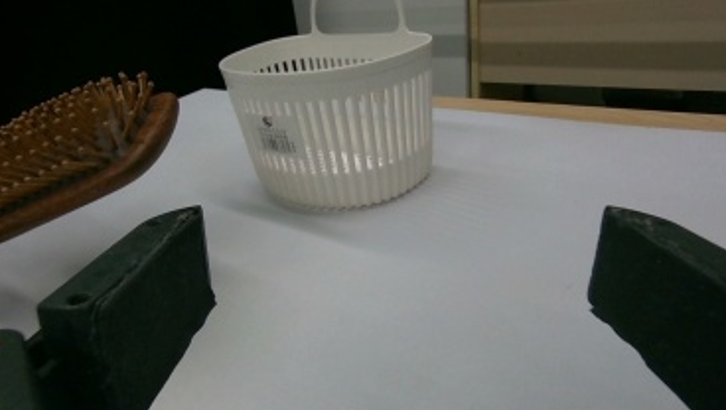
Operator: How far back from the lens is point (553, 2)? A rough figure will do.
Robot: It's about 1240 mm away.
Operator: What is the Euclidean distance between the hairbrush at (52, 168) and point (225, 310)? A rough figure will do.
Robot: approx 109 mm
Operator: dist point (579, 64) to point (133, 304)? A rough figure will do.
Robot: It comes to 1480 mm.
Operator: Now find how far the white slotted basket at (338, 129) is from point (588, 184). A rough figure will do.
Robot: Around 175 mm.
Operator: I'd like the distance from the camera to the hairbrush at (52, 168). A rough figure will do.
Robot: It's 198 mm away.
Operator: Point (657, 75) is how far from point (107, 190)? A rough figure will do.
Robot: 1431 mm
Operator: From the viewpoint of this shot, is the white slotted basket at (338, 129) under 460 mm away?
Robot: yes
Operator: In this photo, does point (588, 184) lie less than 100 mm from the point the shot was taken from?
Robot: no
